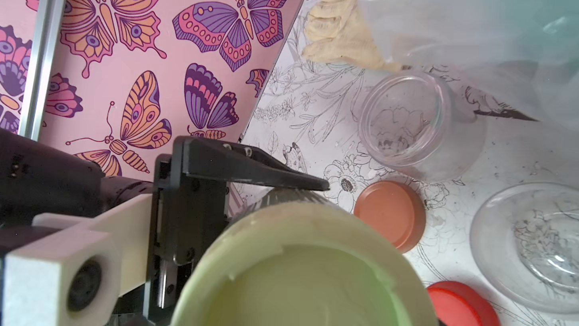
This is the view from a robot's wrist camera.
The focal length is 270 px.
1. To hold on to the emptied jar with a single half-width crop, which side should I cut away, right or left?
left
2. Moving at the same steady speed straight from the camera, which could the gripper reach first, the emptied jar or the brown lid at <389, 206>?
the emptied jar
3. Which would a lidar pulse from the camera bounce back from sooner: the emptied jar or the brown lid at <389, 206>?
the emptied jar
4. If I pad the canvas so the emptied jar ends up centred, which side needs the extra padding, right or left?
right
